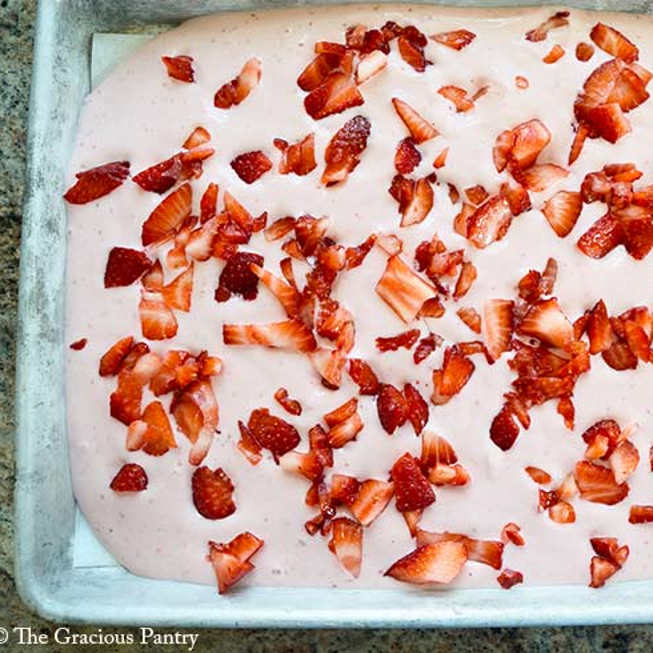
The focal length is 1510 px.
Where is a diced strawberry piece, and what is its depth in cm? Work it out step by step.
Location: (431, 564)
Endpoints: (385, 575), (465, 555)
Size in the image = √((465 − 385)² + (575 − 555)²) = 82 px
Physical size ≈ 3.1 cm
Depth = focal length × physical size / size in the image = 1510 × 3.1 / 82 = 57.1 cm
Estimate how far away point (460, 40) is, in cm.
58.5
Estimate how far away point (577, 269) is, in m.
0.58
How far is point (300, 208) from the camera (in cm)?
58.0
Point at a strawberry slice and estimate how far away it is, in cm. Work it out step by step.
Location: (271, 335)
Endpoints: (221, 332), (315, 339)
Size in the image = √((315 − 221)² + (339 − 332)²) = 94 px
Physical size ≈ 3.5 cm
Depth = focal length × physical size / size in the image = 1510 × 3.5 / 94 = 56.2 cm
